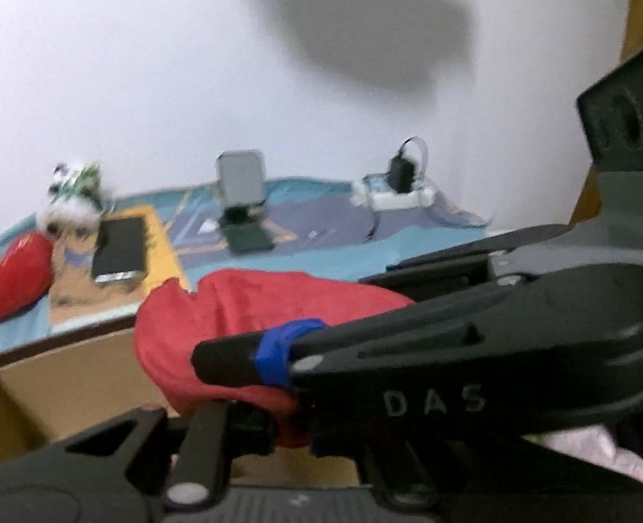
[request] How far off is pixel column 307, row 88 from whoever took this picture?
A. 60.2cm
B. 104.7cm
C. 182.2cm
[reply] A.
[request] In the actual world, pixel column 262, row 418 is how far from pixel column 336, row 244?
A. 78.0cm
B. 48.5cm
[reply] B.
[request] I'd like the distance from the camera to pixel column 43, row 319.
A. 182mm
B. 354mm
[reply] B.
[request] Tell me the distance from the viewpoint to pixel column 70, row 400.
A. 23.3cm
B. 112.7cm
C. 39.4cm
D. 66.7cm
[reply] A.
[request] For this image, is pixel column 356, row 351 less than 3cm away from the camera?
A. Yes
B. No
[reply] B.
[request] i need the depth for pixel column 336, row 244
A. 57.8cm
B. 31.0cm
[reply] A.
